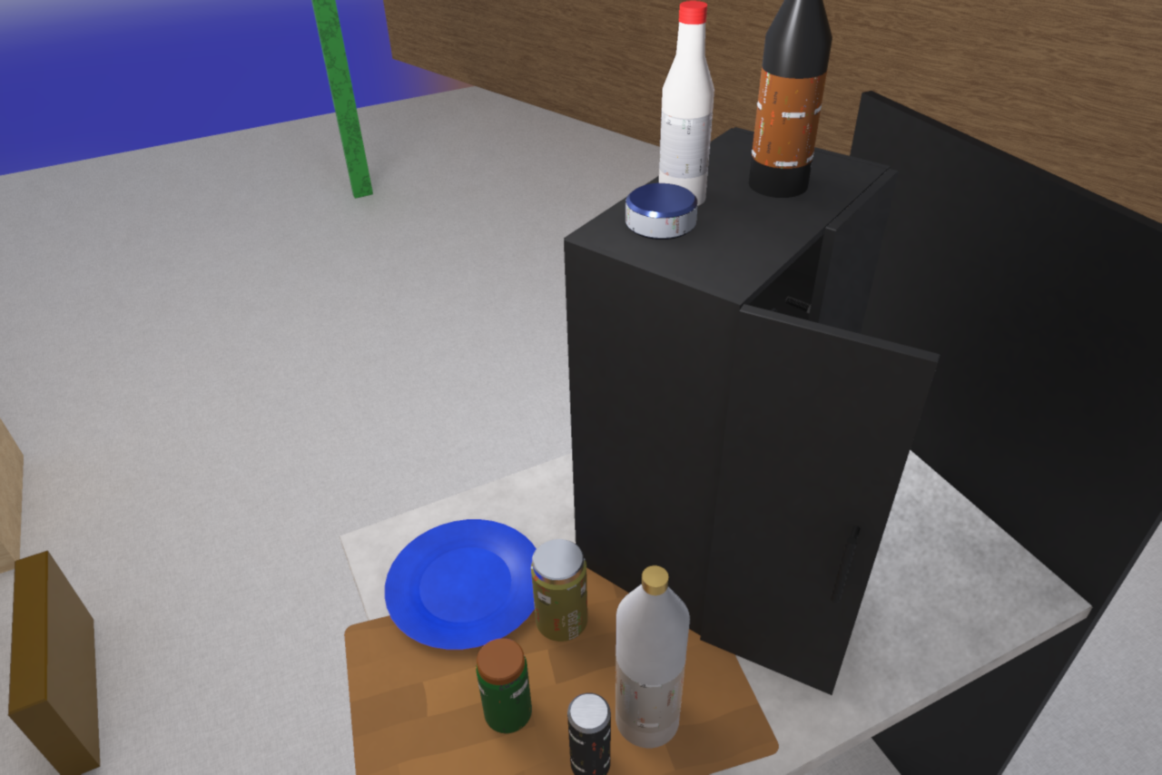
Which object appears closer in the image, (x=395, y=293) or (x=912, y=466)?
(x=912, y=466)

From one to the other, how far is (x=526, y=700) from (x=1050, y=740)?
151.1 cm

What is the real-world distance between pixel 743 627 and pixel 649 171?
3.529 metres

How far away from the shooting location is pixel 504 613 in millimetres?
1276

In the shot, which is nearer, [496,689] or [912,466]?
[496,689]

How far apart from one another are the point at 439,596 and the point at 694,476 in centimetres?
49.2

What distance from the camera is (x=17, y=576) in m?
2.026

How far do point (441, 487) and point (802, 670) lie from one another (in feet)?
5.433

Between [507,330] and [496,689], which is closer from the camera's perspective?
[496,689]

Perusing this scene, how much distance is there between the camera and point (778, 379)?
89.3 cm

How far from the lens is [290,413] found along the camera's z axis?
2.933 meters

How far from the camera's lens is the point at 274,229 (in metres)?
3.974

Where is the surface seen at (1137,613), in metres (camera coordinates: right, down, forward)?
(1.488, 0.605, 2.226)

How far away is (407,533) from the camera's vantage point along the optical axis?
55.82 inches

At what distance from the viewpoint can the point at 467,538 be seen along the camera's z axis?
1394mm

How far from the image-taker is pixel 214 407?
9.728 ft

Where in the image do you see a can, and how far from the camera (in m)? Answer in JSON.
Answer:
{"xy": [661, 210], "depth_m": 0.962}

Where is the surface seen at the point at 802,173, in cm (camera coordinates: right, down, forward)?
(27.6, -26.7, 104.1)

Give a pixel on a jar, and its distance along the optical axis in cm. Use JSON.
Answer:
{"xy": [504, 685], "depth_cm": 106.3}
